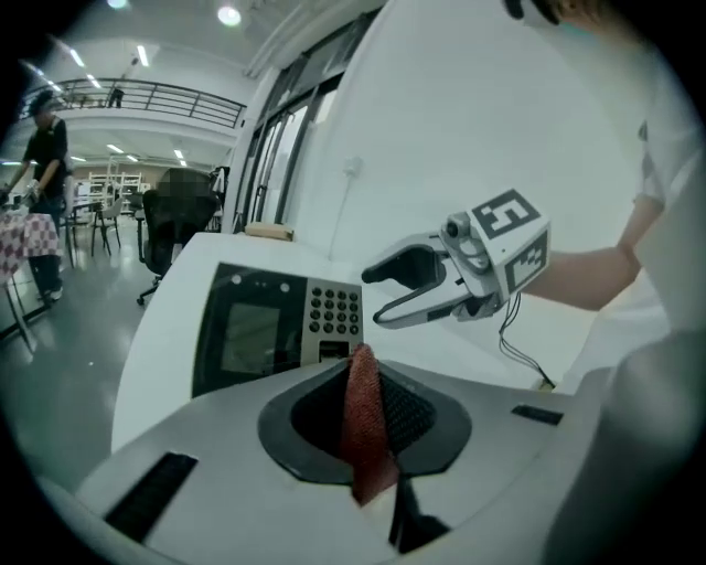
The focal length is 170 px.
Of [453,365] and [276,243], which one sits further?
[276,243]

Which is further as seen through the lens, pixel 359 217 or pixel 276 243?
pixel 276 243

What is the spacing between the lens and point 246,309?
0.429 ft

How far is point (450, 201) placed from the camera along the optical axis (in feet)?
1.598

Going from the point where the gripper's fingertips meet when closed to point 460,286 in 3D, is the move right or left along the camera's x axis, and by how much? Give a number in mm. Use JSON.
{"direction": "right", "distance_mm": 92}

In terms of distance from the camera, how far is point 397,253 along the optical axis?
210mm

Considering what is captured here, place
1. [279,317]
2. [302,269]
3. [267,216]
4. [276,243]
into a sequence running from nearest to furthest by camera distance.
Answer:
[279,317] < [302,269] < [276,243] < [267,216]

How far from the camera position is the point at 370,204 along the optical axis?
69.9 cm

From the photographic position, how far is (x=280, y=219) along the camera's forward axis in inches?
69.94

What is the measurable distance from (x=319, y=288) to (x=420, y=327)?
0.351 m

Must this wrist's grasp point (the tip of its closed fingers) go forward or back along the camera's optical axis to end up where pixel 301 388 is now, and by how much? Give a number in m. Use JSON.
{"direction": "back", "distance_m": 0.046}

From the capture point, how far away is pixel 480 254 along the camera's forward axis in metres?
0.134

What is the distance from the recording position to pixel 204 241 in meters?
0.541

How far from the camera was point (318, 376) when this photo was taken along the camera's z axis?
0.077m

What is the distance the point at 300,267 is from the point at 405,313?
50.0cm

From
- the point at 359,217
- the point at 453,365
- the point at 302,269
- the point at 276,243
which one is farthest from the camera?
the point at 276,243

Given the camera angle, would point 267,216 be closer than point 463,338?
No

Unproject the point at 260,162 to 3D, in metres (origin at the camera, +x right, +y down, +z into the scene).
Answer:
(-1.626, -2.028, 2.290)

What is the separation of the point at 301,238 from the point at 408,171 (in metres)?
0.736

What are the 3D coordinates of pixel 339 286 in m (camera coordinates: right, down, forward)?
(-0.017, 0.007, 0.174)

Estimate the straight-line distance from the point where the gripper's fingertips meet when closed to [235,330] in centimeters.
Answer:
11.2

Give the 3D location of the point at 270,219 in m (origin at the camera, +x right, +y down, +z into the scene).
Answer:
(-1.076, -0.781, 1.920)

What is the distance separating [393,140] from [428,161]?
21.7cm

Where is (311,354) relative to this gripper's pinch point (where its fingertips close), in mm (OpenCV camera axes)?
(-47, 14, 29)

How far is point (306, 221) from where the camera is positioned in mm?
995

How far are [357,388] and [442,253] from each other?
6.60 inches

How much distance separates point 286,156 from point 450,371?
248.6cm
